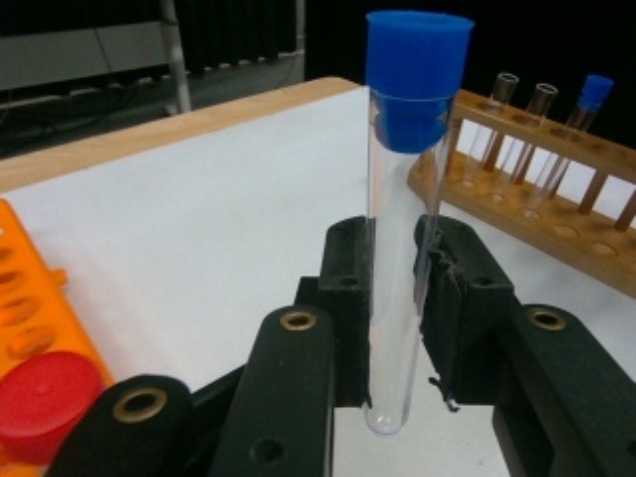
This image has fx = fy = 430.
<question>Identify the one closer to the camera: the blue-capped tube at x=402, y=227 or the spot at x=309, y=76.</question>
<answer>the blue-capped tube at x=402, y=227</answer>
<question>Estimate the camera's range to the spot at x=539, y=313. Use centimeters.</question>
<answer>7.0 centimeters</answer>
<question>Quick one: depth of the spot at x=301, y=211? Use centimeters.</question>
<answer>35.4 centimeters</answer>
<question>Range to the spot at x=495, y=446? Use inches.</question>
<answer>8.1 inches</answer>
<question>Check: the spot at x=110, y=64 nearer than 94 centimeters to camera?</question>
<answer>no</answer>
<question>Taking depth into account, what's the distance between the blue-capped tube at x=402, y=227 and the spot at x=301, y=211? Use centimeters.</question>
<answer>28.4 centimeters</answer>
